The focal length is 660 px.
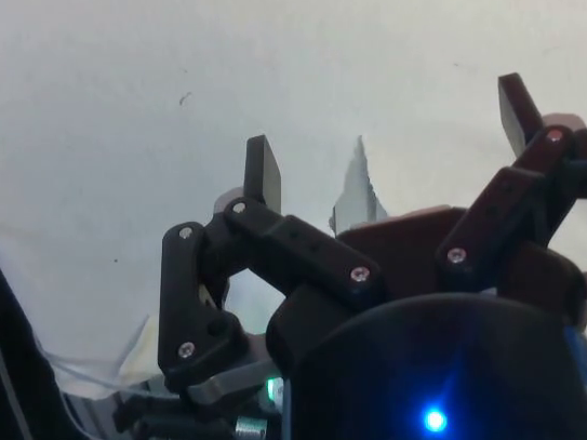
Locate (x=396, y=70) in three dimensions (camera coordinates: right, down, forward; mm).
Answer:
(84, -122, 536)

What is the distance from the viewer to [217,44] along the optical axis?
1.705ft

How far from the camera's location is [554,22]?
1.674 feet

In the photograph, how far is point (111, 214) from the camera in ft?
2.08

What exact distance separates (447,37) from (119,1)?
0.25 m

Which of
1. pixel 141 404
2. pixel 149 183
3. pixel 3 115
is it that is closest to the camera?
pixel 3 115

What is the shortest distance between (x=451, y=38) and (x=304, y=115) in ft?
0.44

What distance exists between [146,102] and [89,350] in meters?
0.35

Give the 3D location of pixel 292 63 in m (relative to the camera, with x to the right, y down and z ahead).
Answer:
(-0.001, -0.127, 0.531)

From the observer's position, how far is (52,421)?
0.92m

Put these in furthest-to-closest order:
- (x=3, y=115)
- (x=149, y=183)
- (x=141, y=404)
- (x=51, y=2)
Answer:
(x=141, y=404), (x=149, y=183), (x=3, y=115), (x=51, y=2)

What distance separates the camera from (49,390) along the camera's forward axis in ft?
2.88

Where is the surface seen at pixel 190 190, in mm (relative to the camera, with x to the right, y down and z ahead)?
(-96, -27, 616)

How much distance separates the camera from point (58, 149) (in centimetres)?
58.4

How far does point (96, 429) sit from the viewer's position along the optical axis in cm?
88.4

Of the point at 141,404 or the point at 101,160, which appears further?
the point at 141,404

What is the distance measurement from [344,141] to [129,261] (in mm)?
259

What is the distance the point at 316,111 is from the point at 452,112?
117mm

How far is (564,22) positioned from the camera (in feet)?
1.67

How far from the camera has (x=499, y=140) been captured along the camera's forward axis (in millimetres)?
581

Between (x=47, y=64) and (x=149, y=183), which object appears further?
(x=149, y=183)

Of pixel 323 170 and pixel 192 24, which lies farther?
pixel 323 170

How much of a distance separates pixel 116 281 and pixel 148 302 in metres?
0.04
